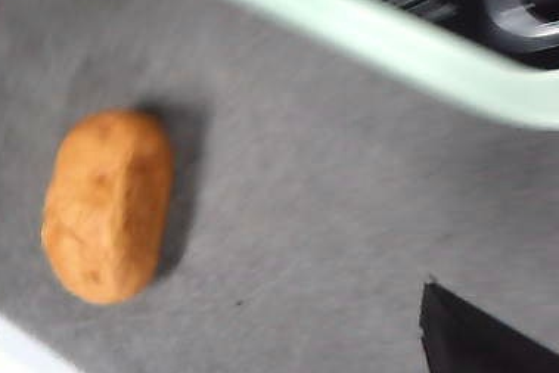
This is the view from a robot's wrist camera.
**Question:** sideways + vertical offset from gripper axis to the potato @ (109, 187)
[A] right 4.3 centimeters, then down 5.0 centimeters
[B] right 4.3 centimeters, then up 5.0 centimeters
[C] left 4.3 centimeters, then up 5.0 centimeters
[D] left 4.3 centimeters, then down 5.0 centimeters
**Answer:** D

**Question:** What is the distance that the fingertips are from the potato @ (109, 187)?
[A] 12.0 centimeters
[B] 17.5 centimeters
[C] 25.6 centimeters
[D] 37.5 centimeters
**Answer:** B

